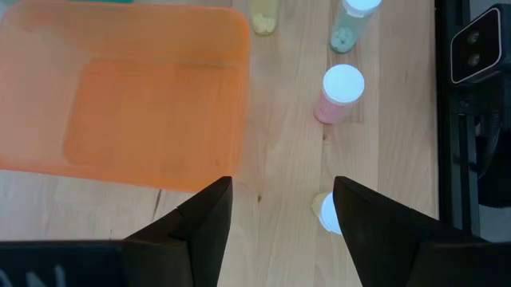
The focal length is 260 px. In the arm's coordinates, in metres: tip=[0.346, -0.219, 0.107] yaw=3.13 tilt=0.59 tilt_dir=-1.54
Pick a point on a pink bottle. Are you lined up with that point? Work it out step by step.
Pink bottle: pixel (343, 79)
Where the gripper would land: (275, 201)
Gap right in the picture ≈ 0.045 m
Gap up in the picture ≈ 0.076 m
Picture right, in the arm's axes = (cos(yaw), sin(yaw)) = (cos(3.13), sin(3.13)) = (-1.000, 0.012)
Picture up, in the arm's axes = (-sin(yaw), cos(yaw)) = (-0.012, -1.000)
Move = gap right × picture right + gap up × picture up = 0.045 × (-1.000, 0.012) + 0.076 × (-0.012, -1.000) = (-0.046, -0.075) m
Goal = tip + move = (0.346, -0.219) + (-0.046, -0.075) = (0.300, -0.294) m
Length of the move = √((-0.046)² + (-0.075)²) = 0.088 m
Lined up (within 0.02 m)? 0.088 ≥ 0.02, so no
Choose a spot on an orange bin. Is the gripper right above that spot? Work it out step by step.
Orange bin: pixel (124, 74)
Where the gripper would land: (275, 201)
Gap right in the picture ≈ -0.142 m
Gap up in the picture ≈ 0.122 m
Picture right, in the arm's axes = (cos(yaw), sin(yaw)) = (cos(3.13), sin(3.13)) = (-1.000, 0.012)
Picture up, in the arm's axes = (-sin(yaw), cos(yaw)) = (-0.012, -1.000)
Move = gap right × picture right + gap up × picture up = -0.142 × (-1.000, 0.012) + 0.122 × (-0.012, -1.000) = (0.141, -0.124) m
Goal = tip + move = (0.346, -0.219) + (0.141, -0.124) = (0.487, -0.343) m
Length of the move = √(0.141² + (-0.124)²) = 0.188 m
Lined up (within 0.02 m)? 0.188 ≥ 0.02, so no
